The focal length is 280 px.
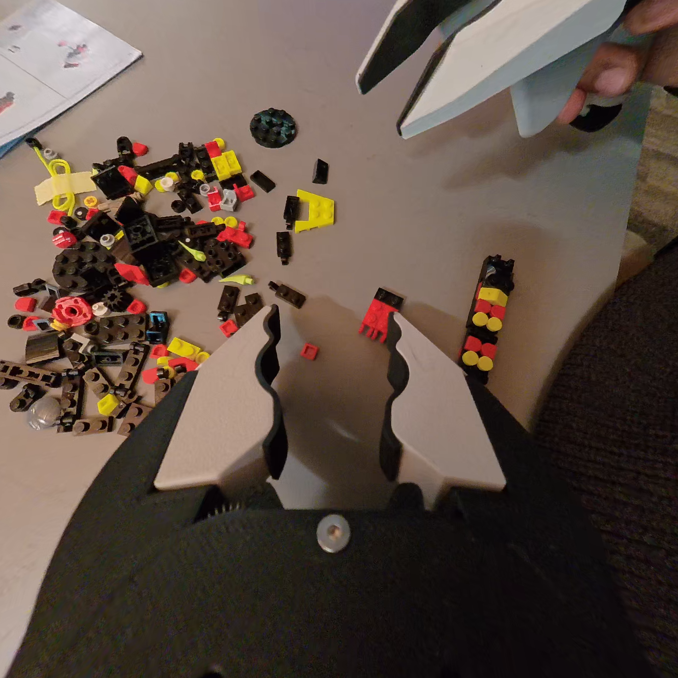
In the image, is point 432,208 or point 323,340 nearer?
point 323,340

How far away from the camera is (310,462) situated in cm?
14.6

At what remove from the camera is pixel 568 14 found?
79mm

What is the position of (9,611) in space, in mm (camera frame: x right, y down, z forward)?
(-143, 118, 123)

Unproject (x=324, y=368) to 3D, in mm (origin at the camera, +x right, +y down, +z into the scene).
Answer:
(-8, 17, 159)

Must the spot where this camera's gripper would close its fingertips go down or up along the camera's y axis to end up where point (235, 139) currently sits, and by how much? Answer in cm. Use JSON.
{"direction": "up", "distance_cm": 12.5}

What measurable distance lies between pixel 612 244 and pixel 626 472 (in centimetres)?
15.1

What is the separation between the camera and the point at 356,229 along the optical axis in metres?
0.18

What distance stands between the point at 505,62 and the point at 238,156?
167 mm

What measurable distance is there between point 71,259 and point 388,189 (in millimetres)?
198

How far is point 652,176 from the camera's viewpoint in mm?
1138

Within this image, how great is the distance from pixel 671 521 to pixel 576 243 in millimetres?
159

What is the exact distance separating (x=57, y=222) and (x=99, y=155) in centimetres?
5.6

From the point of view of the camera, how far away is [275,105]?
20.9cm

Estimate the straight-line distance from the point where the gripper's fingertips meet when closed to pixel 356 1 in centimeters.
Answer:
28.9

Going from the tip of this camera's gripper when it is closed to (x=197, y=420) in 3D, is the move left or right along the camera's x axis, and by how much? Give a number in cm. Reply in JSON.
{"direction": "left", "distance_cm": 3.8}

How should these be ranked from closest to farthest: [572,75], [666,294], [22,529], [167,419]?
[167,419], [572,75], [22,529], [666,294]

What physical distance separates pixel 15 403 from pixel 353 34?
342 mm

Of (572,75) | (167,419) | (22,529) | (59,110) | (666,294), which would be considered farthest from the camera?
(59,110)

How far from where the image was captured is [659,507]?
4.33 inches

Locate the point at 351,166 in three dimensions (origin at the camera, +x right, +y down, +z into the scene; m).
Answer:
(0.009, -0.120, 0.197)

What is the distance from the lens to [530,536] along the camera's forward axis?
0.175 ft

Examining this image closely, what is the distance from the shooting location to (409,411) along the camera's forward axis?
0.258 ft

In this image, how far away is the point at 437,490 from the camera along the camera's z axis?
0.07 meters

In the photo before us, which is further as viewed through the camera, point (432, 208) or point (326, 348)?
point (432, 208)

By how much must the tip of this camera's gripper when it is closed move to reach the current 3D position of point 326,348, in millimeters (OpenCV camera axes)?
(-7, 20, 10)

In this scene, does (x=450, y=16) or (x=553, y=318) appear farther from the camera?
(x=553, y=318)
